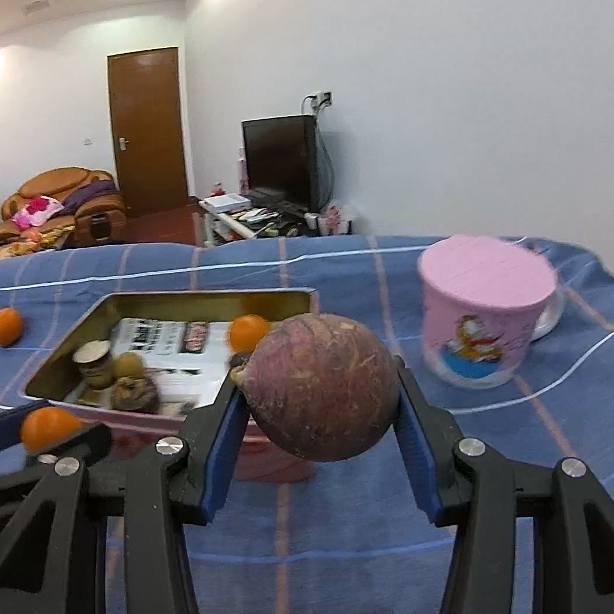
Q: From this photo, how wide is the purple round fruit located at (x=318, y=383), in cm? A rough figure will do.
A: 4 cm
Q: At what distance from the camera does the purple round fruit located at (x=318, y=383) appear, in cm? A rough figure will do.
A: The purple round fruit located at (x=318, y=383) sits about 9 cm away.
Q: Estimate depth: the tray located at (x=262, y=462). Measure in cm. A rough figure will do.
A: Roughly 17 cm from the viewpoint.
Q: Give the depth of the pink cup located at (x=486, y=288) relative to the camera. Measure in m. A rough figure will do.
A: That's 0.21 m.
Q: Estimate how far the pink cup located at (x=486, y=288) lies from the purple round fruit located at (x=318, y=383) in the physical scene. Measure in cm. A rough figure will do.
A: Best guess: 17 cm.
